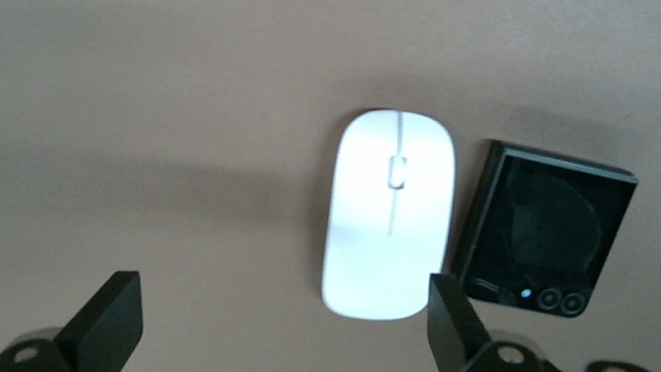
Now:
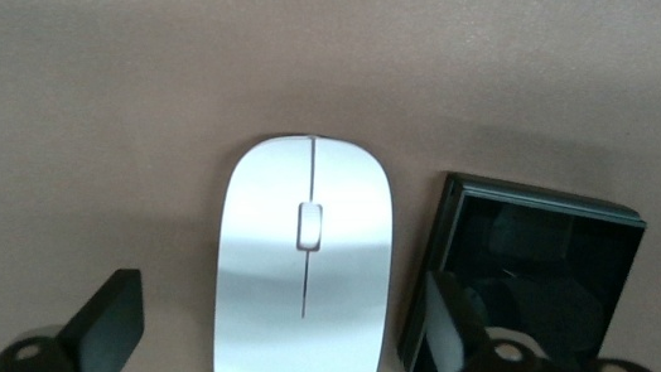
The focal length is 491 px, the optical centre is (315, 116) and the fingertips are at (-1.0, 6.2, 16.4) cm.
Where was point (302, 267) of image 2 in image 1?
[390, 200]
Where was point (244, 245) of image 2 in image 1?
[349, 185]
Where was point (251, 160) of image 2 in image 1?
[357, 126]
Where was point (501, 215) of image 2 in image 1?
[531, 170]
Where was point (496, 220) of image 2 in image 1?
[527, 173]
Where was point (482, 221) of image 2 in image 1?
[517, 174]
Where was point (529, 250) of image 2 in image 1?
[551, 195]
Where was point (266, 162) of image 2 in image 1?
[367, 127]
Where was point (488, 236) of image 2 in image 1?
[522, 184]
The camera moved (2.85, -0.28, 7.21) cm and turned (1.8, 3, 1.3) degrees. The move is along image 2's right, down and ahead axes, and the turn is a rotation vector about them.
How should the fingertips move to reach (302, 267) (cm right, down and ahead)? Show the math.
In image 1: (390, 200)
Lens distortion: small
With the camera's turn undone = (390, 200) rotated by (-1.8, -3, -1.3) degrees = (366, 214)
Disparity in x = 366 - 302 = 64 px
Pixels from centre = 366 - 315 = 51 px
Depth = (focal length * move right - pixels from centre * move ahead) / disparity = (491 * 2.85 - 51 * 7.21) / 64 = (1399.35 - 367.71) / 64 = 1031.64 / 64 = 16.1 cm
Right of the camera = (x - centre x) * depth / focal length = (302 - 315) * 16.1 / 491 = -0.4 cm
Down from the camera = (y - centre y) * depth / focal length = (267 - 116) * 16.1 / 491 = 5.0 cm
Offset = (right, down, depth) - fingertips = (-0.4, 5.0, 16.1) - (-1.0, 6.2, 16.4) = (0.6, -1.2, -0.3) cm
Between the fingers? maybe
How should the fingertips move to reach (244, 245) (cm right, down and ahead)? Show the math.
In image 1: (349, 185)
Lens distortion: small
With the camera's turn undone = (349, 185) rotated by (-1.8, -3, -1.3) degrees = (325, 200)
Disparity in x = 325 - 244 = 81 px
Pixels from centre = 325 - 315 = 10 px
Depth = (focal length * move right - pixels from centre * move ahead) / disparity = (491 * 2.85 - 10 * 7.21) / 81 = (1399.35 - 72.1) / 81 = 1327.25 / 81 = 16.4 cm
Right of the camera = (x - centre x) * depth / focal length = (244 - 315) * 16.4 / 491 = -2.4 cm
Down from the camera = (y - centre y) * depth / focal length = (245 - 116) * 16.4 / 491 = 4.3 cm
Offset = (right, down, depth) - fingertips = (-2.4, 4.3, 16.4) - (-1.0, 6.2, 16.4) = (-1.4, -1.9, 0.0) cm
Between the fingers? no
